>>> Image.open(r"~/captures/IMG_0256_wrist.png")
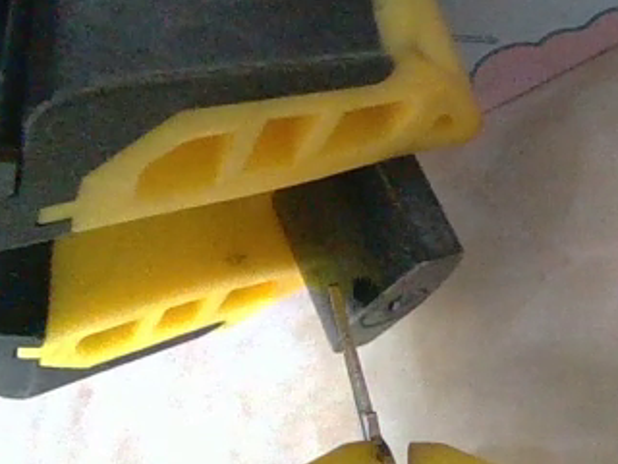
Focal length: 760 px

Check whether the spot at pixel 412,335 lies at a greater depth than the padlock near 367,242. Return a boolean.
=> True
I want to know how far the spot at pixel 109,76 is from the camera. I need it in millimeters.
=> 67 mm.
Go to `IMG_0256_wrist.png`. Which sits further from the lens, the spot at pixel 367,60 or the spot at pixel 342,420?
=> The spot at pixel 342,420.
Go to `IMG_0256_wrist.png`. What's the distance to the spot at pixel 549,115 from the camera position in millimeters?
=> 133 mm.
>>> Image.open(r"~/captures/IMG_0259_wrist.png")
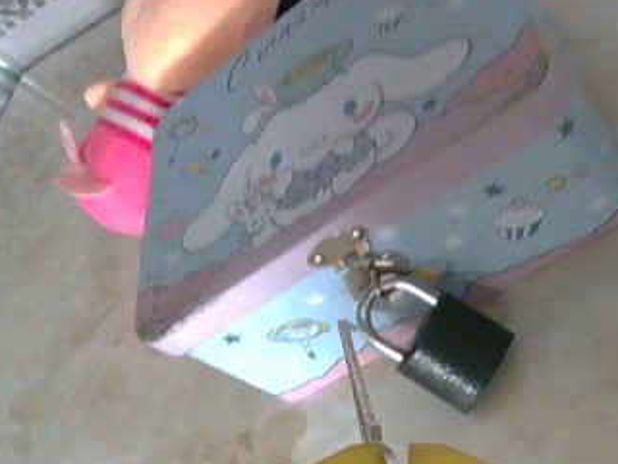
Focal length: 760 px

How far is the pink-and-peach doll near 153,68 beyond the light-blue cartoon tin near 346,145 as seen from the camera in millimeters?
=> 157 mm.
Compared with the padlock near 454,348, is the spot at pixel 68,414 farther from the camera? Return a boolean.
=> True
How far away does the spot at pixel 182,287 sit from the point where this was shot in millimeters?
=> 276 mm.
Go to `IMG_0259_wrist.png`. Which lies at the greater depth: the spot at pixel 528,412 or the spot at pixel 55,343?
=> The spot at pixel 55,343.
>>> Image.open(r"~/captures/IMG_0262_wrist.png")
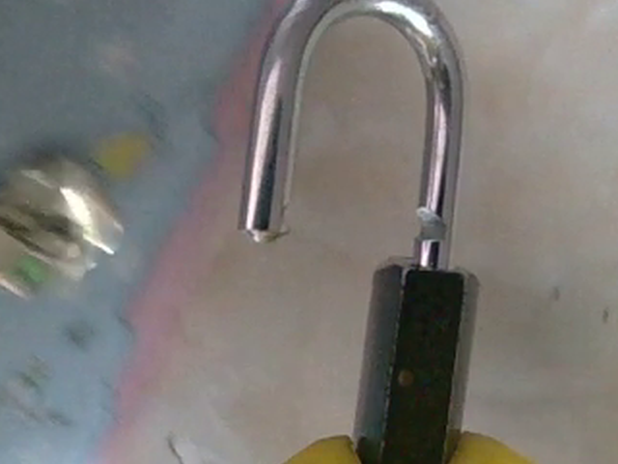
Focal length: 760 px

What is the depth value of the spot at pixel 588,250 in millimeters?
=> 113 mm.
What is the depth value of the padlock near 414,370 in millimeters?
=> 89 mm.
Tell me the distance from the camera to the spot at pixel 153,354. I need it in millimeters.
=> 169 mm.
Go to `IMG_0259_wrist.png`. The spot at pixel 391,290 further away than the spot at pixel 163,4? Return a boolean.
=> False
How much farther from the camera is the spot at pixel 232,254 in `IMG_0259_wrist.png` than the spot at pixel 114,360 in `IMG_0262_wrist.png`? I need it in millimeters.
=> 89 mm.
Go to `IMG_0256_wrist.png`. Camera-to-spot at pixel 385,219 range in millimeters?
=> 103 mm.
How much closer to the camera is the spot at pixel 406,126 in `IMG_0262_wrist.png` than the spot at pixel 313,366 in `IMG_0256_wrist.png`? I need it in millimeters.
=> 26 mm.
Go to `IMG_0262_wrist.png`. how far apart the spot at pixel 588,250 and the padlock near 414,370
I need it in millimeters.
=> 41 mm.
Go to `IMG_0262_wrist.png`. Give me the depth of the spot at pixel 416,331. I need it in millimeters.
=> 90 mm.
